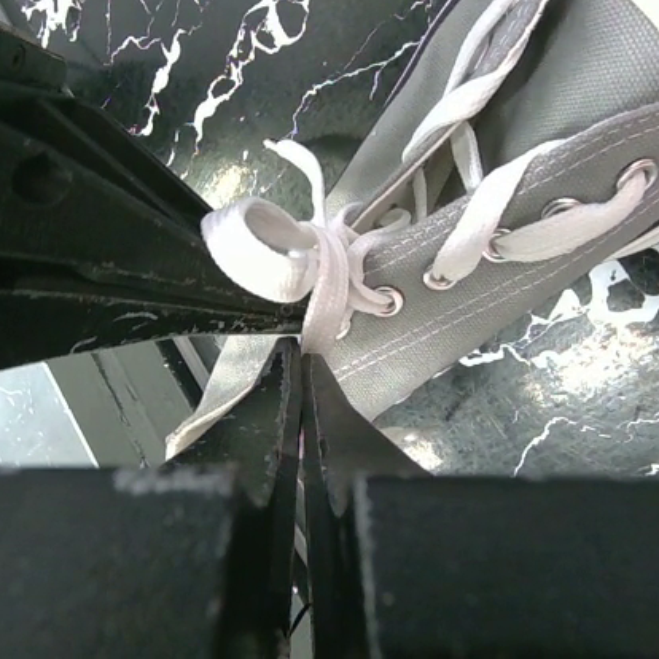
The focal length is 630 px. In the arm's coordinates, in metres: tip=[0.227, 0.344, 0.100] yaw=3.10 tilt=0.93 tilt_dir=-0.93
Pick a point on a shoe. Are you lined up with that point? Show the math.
Shoe: pixel (605, 93)
Where the gripper would land, going straight down: (363, 340)
Offset right in the image ~ 0.052 m
Offset up in the image ~ 0.061 m
Image right, in the arm's axes = (cos(yaw), sin(yaw)) = (cos(3.10), sin(3.10)) = (-0.999, 0.042)
Image up, in the arm's axes = (-sin(yaw), cos(yaw)) = (-0.042, -0.999)
Move = offset right * image right + offset up * image up = 0.052 * (-0.999, 0.042) + 0.061 * (-0.042, -0.999) = (-0.055, -0.059) m
Goal = tip + move = (0.227, 0.344) + (-0.055, -0.059) = (0.172, 0.285) m
Length of the move = sqrt((-0.055)**2 + (-0.059)**2) = 0.081 m
Lined up (within 0.02 m)? 0.081 >= 0.02, so no
